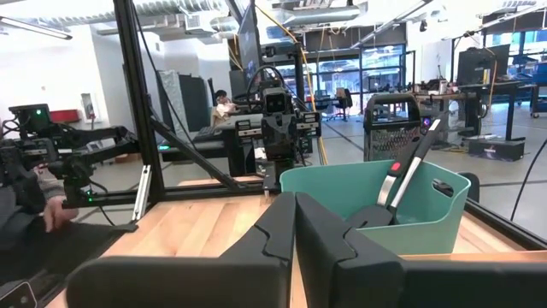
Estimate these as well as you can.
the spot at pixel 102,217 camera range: 0.7 metres
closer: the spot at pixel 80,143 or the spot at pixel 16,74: the spot at pixel 80,143
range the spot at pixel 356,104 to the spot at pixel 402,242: 5.2 metres
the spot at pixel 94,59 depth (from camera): 4.4 metres
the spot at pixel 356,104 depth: 5.3 metres
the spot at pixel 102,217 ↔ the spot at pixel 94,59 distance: 4.7 metres
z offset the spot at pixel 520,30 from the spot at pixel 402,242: 4.1 metres
